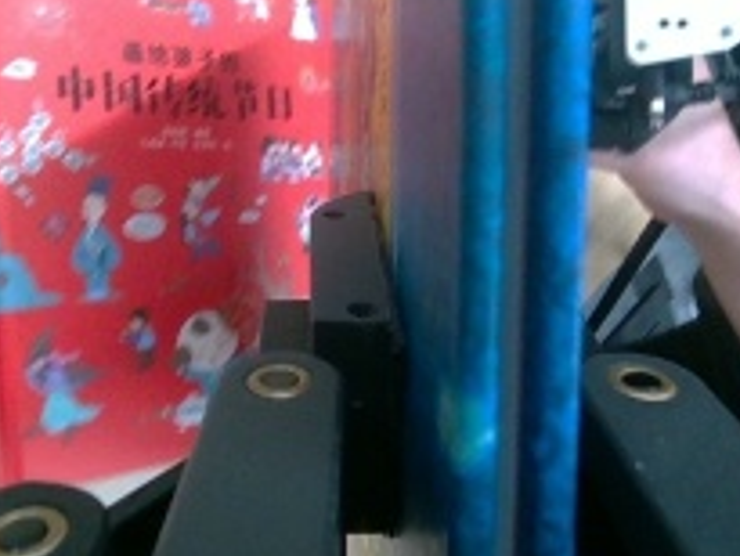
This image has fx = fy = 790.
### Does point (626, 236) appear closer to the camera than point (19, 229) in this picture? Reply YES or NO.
NO.

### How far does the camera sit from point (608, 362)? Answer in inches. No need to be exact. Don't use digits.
Three inches.

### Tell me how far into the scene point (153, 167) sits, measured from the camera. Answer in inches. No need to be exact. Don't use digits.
Thirteen inches.

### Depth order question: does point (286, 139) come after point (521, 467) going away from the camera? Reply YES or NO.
YES.

